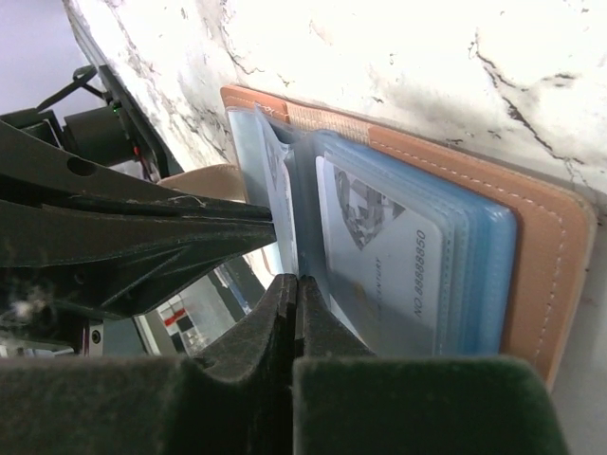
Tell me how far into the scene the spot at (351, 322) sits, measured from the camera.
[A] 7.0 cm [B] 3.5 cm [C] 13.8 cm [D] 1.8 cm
C
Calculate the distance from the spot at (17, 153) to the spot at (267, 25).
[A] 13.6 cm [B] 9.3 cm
B
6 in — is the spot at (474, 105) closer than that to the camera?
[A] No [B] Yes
B
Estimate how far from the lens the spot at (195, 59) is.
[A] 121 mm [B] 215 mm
B
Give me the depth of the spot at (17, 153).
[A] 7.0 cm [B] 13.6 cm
B
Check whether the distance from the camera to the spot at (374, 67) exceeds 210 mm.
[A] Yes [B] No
B
